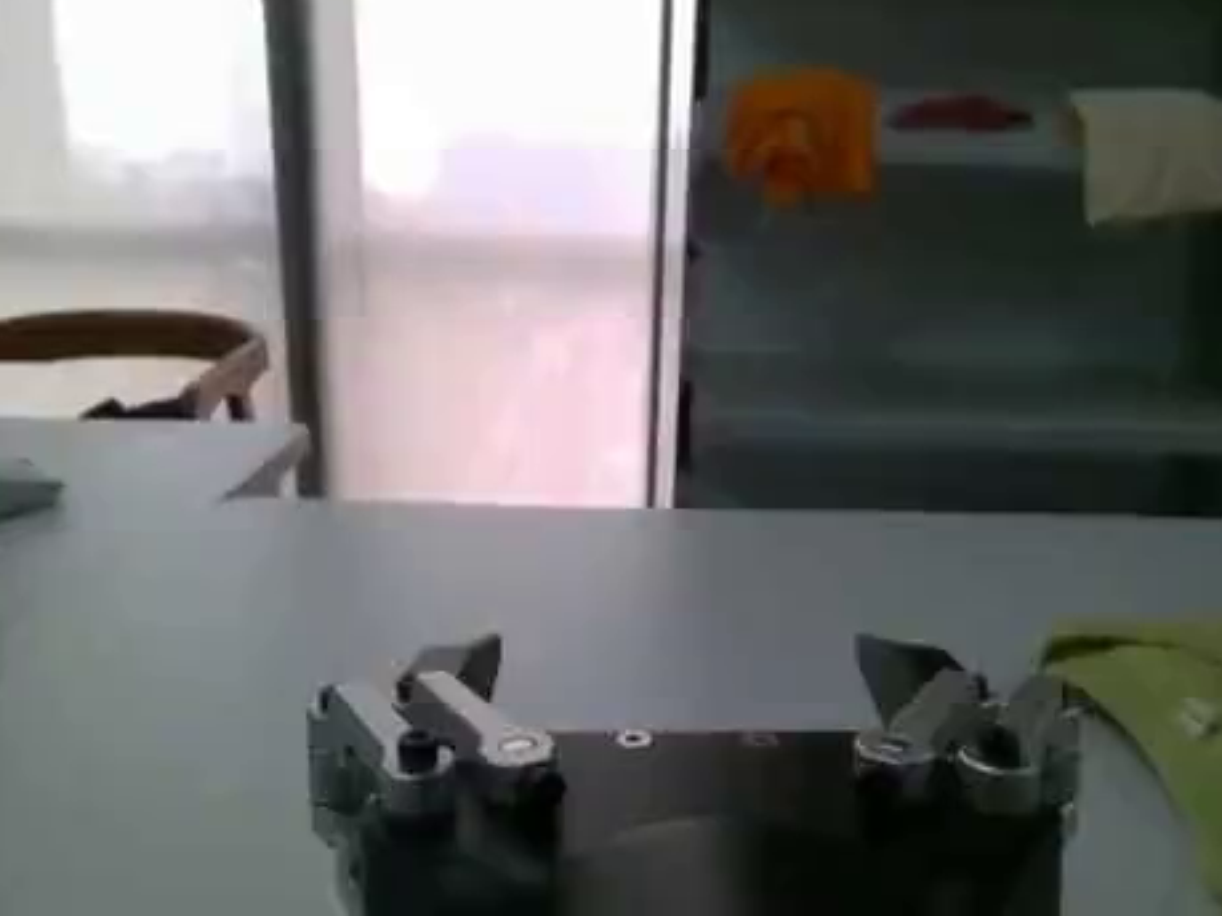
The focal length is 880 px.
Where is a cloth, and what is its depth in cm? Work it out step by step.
Pixel: (805, 110)
Endpoints: (728, 137), (874, 137)
Size in pixels = 874 − 728 = 146 px
True size ≈ 17.8 cm
Depth = focal length × true size ÷ size in pixels = 880 × 17.8 ÷ 146 = 107.3 cm
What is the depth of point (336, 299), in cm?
172.5
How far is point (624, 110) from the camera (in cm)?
162.2
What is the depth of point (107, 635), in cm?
42.2
